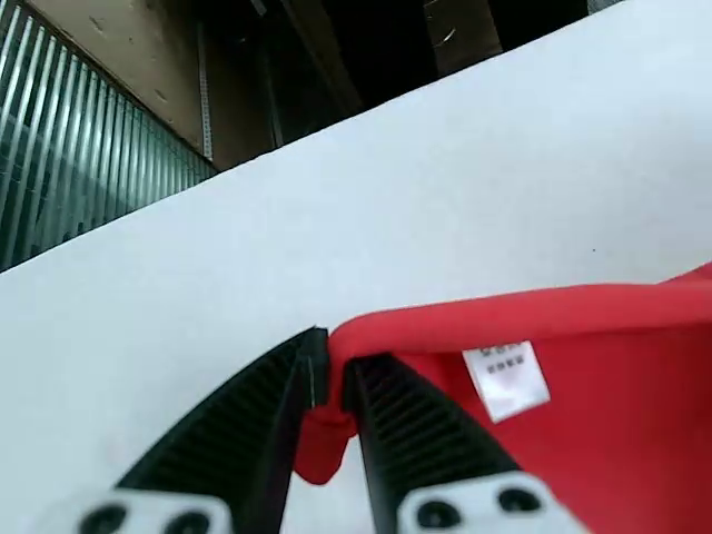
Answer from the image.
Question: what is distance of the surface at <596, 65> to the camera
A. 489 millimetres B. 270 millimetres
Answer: B

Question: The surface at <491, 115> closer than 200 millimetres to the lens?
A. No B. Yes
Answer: A

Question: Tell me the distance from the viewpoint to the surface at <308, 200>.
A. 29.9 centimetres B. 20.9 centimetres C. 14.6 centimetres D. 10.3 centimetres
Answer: A

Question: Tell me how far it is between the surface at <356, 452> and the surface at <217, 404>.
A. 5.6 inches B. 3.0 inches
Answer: A

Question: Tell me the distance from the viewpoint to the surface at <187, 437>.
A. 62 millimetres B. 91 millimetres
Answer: B

